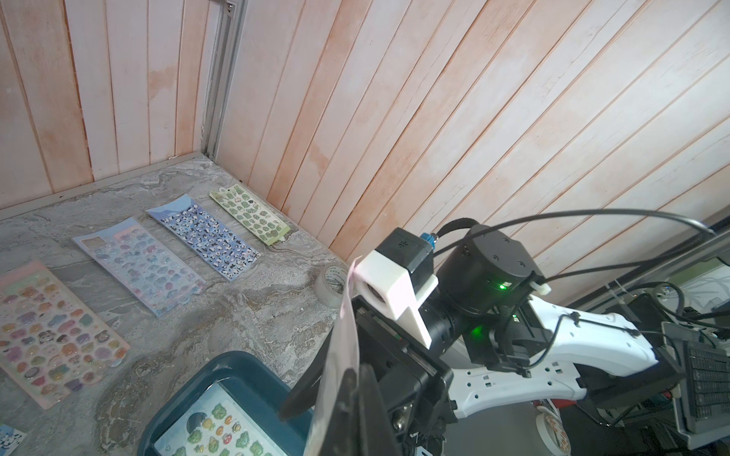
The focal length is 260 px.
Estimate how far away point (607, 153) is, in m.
0.490
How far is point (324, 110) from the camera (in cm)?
61.4
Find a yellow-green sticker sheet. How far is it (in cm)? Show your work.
Location: (244, 206)
Endpoints: (224, 188), (280, 239)
Span in the image = √((280 − 224)² + (239 − 188)²) = 76 px
Actual span ≈ 19.5 cm
Distance from the camera = focal length × actual span / span in the image = 260 × 19.5 / 76 = 66.7 cm
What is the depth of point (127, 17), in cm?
42.4
